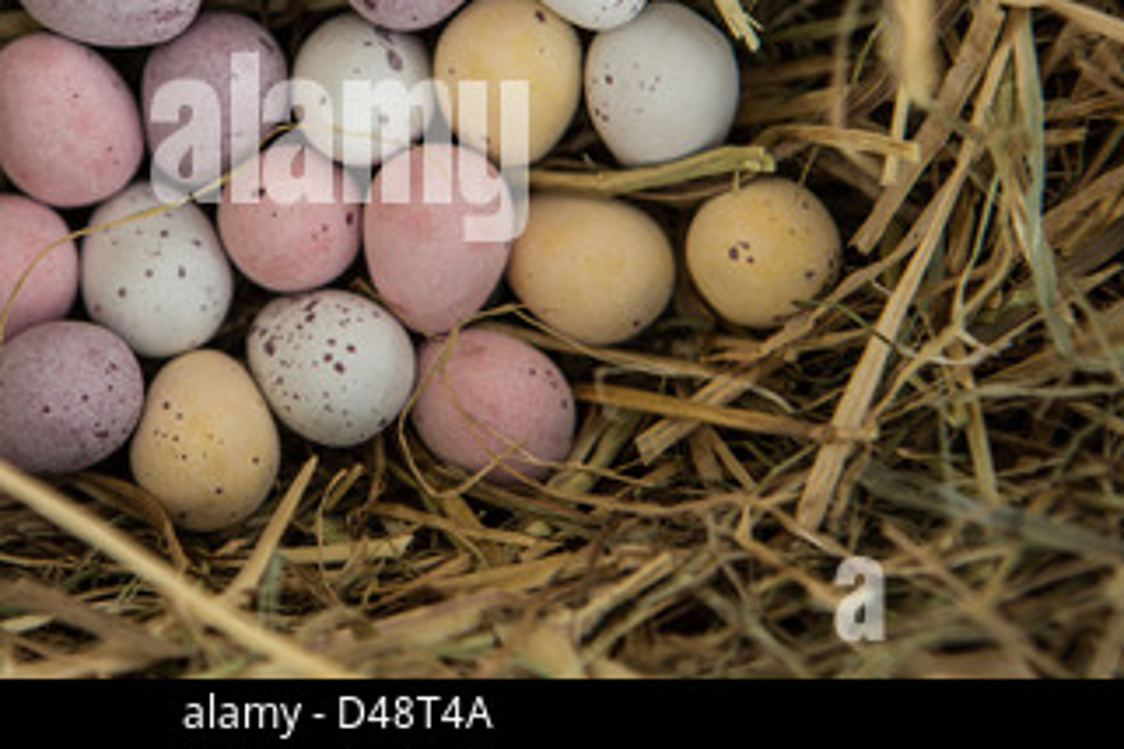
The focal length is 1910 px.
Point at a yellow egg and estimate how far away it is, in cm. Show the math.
Pixel: (204, 442)
Opposite edges: (197, 351), (215, 530)
Size in pixels = √((215 - 197)² + (530 - 351)²) = 180 px
True size ≈ 2.5 cm
Distance from the camera = focal length · true size / size in pixels = 1910 · 2.5 / 180 = 26.5 cm
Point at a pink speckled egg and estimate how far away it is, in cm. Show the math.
Pixel: (435, 232)
Opposite edges: (428, 330), (446, 145)
Size in pixels = √((446 - 428)² + (330 - 145)²) = 186 px
True size ≈ 2.6 cm
Distance from the camera = focal length · true size / size in pixels = 1910 · 2.6 / 186 = 26.7 cm
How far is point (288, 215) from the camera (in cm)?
26.8
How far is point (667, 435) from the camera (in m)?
0.265
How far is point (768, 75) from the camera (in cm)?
27.6
